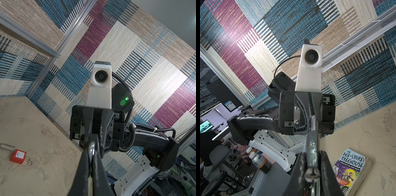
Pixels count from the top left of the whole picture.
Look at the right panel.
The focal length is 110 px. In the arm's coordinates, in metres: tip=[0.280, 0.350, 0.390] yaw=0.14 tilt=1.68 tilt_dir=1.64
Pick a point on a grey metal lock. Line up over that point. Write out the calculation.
Grey metal lock: pixel (312, 149)
Spot straight below the gripper: (311, 159)
Error right in the image ≈ 0.008 m
Error up in the image ≈ -0.002 m
Image right, in the arm's axes = (cos(yaw), sin(yaw)) = (cos(0.14), sin(0.14)) = (0.990, 0.140)
Image up, in the arm's axes = (-sin(yaw), cos(yaw)) = (-0.140, 0.990)
Move = error right * image right + error up * image up = 0.008 * (0.990, 0.140) + (-0.002) * (-0.140, 0.990) = (0.008, -0.001) m
New position = tip + move = (0.280, 0.350) + (0.008, -0.001) = (0.288, 0.349) m
Length of the move = sqrt(0.008^2 + (-0.001)^2) = 0.008 m
Lined up before the move (within 0.02 m)? 0.008 < 0.02, so yes
